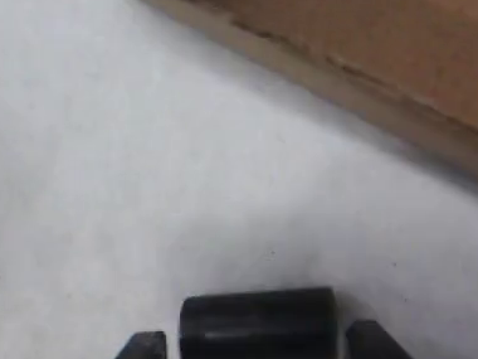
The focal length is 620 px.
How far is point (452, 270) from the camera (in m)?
0.133
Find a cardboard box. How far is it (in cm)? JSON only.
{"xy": [409, 73], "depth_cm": 13.5}
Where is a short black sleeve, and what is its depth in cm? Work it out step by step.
Pixel: (258, 333)
Edges: (178, 338), (338, 328)
Size in the image = √((338 - 178)² + (338 - 328)²) = 160 px
Actual size ≈ 3.3 cm
Distance from the camera = focal length × actual size / size in the image = 620 × 3.3 / 160 = 12.8 cm
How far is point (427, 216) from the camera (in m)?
0.132
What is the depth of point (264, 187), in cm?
13.4
